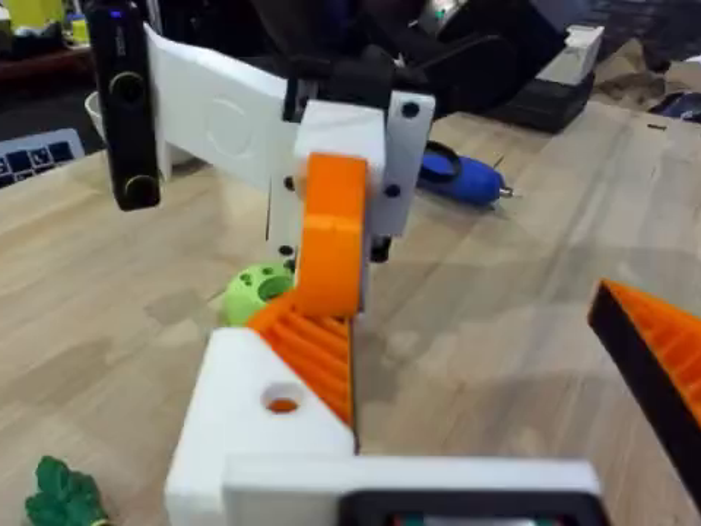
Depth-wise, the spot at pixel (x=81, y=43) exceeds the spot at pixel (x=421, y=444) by 1.117 m.
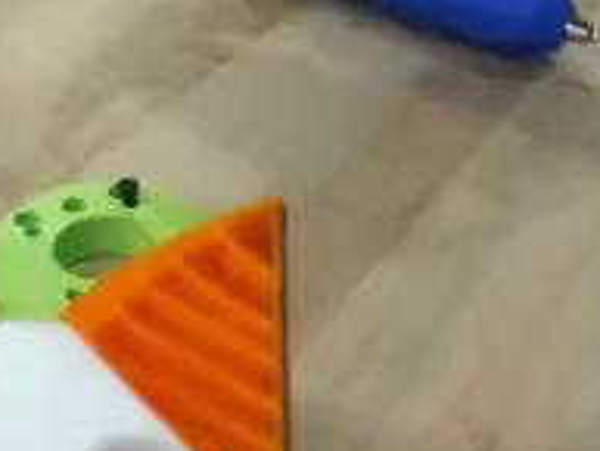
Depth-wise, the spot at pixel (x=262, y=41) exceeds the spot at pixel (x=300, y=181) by 0.098 m.
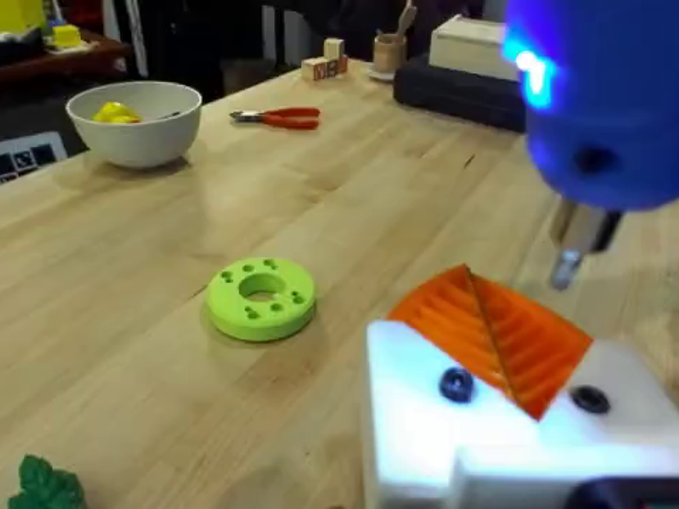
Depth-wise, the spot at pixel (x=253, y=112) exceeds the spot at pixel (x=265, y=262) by 0.327 m.
